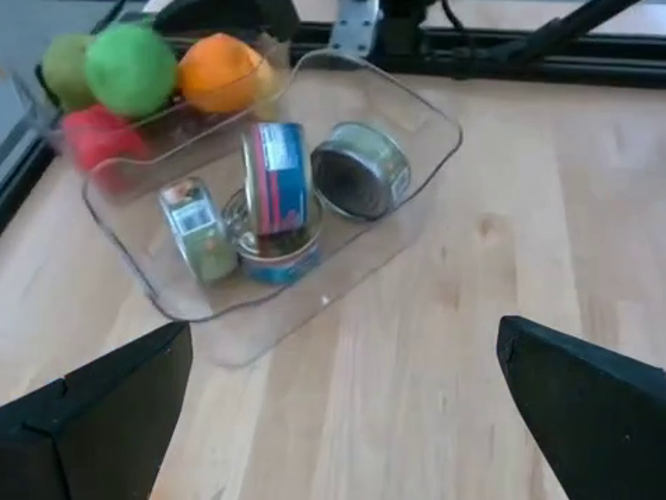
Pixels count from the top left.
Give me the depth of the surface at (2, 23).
Looks like 87.2 inches.
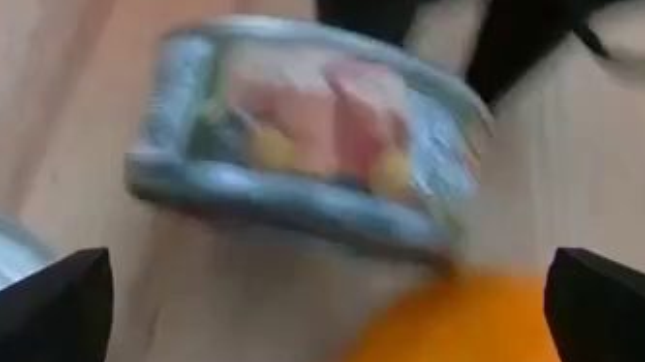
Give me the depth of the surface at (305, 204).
Looks like 4.8 inches.
